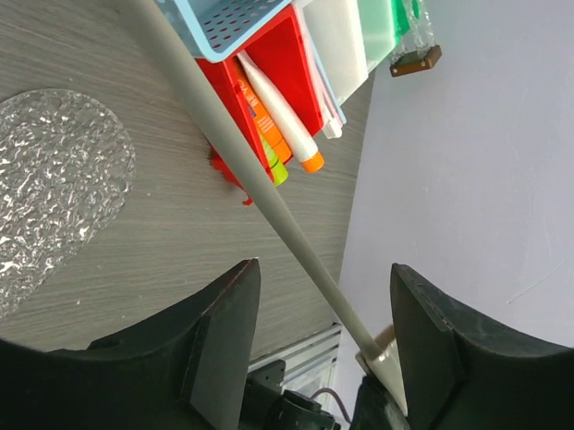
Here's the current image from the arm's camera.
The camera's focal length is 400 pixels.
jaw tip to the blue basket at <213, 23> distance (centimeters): 31.6
